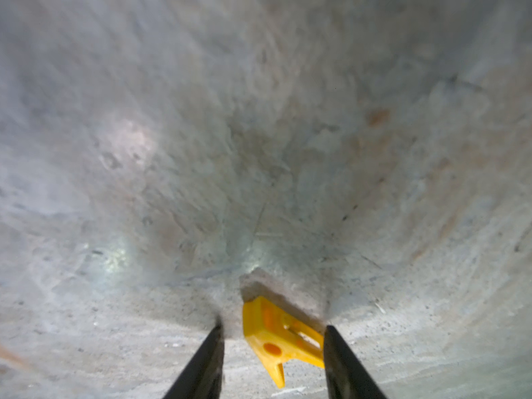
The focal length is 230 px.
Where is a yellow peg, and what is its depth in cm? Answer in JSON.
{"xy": [274, 332], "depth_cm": 8.2}
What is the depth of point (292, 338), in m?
0.087
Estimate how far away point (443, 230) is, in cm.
8.1
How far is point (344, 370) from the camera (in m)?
0.070
